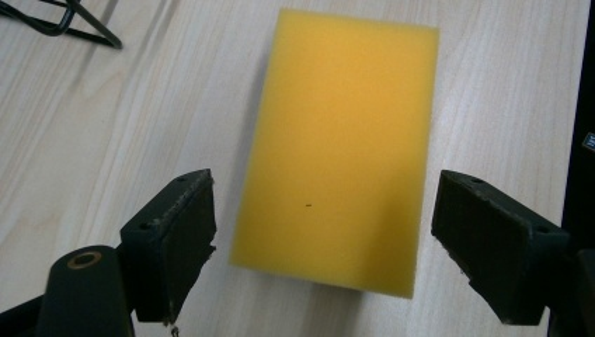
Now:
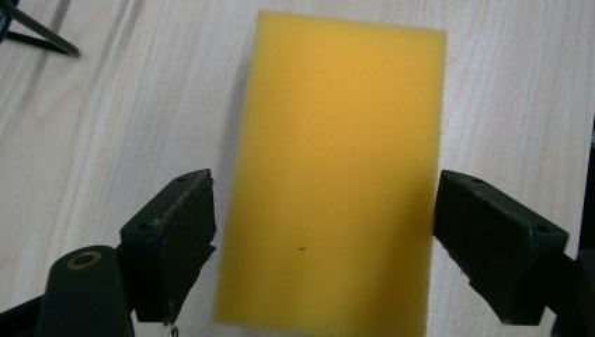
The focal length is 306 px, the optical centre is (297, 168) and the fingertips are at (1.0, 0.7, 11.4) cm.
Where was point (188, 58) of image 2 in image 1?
[214, 51]
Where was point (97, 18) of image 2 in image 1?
[138, 17]
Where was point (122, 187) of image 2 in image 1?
[152, 160]
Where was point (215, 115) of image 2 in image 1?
[235, 100]
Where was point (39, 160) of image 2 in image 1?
[83, 135]
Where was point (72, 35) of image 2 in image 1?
[116, 31]
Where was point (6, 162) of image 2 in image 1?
[56, 135]
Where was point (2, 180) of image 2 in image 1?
[51, 150]
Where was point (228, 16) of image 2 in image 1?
[249, 16]
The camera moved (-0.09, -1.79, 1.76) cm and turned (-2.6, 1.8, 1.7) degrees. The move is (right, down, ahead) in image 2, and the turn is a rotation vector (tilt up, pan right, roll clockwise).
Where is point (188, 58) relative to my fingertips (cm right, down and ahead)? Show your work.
Same point in image 1: (214, 51)
Lens distortion: small
Without the rotation = (214, 51) rotated by (2.6, -1.8, -1.7) degrees = (198, 36)
Disparity in y = 36 - 58 = -22 px
Pixels from centre = 36 - 168 = -132 px
Depth = (focal length · move down - pixels from centre · move ahead) / disparity = (306 · (-1.79) - (-132) · 1.76) / (-22) = (-547.74 - (-232.32)) / (-22) = -315.42 / (-22) = 14.3 cm
Right of the camera = (x - centre x) · depth / focal length = (188 - 297) · 14.3 / 306 = -5.1 cm
Down from the camera = (y - centre y) · depth / focal length = (58 - 168) · 14.3 / 306 = -5.1 cm
From the fingertips = (right, down, depth) - fingertips = (-5.1, -5.1, 14.3) - (1.0, 0.7, 11.4) = (-6.1, -5.8, 2.9) cm
Between the fingers? no
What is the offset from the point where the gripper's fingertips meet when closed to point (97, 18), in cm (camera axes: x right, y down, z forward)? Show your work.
Same point in image 1: (138, 17)
Lens distortion: small
Without the rotation = (138, 17) rotated by (2.6, -1.8, -1.7) degrees = (117, 2)
Disparity in x = 117 - 97 = 20 px
Pixels from centre = 117 - 297 = -180 px
Depth = (focal length · move right - pixels from centre · move ahead) / disparity = (306 · (-0.09) - (-180) · 1.76) / 20 = (-27.54 - (-316.8)) / 20 = 289.26 / 20 = 14.5 cm
Right of the camera ≈ -9.6 cm
Down from the camera ≈ -7.2 cm
From the fingertips = (right, down, depth) - fingertips = (-9.6, -7.2, 14.5) - (1.0, 0.7, 11.4) = (-10.6, -7.9, 3.1) cm
Between the fingers? no
